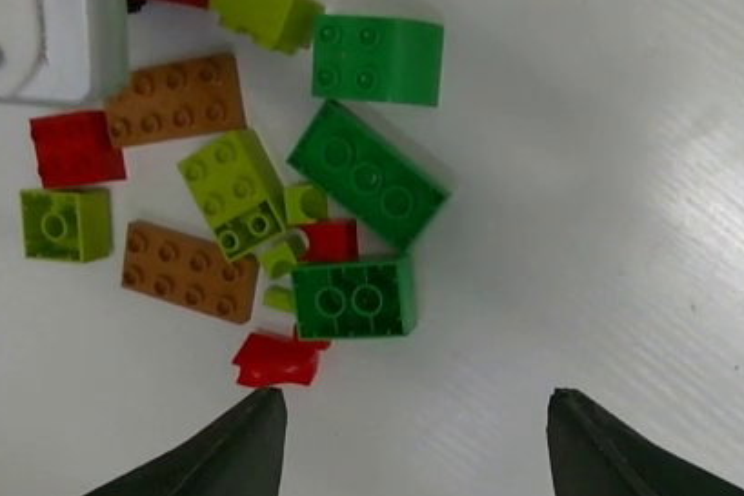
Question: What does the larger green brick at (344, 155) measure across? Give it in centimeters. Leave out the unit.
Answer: 3

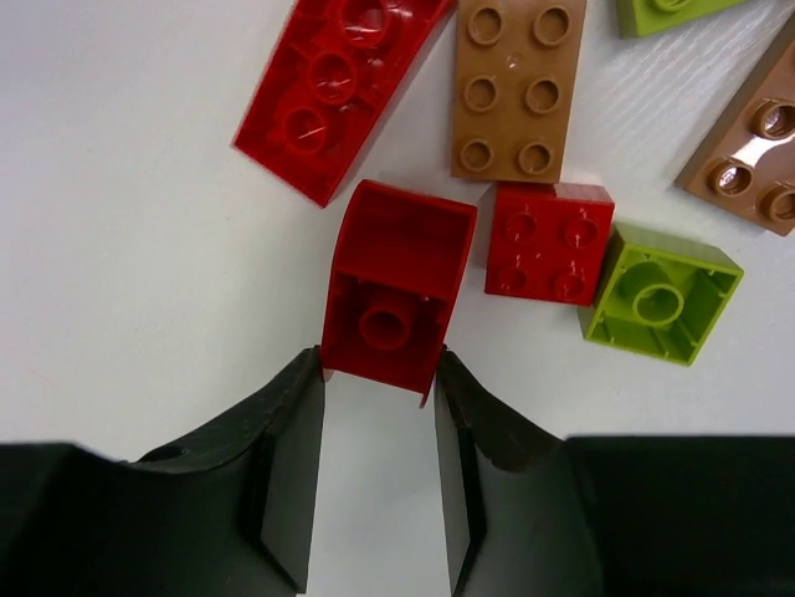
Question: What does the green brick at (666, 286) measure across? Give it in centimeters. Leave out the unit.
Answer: 3

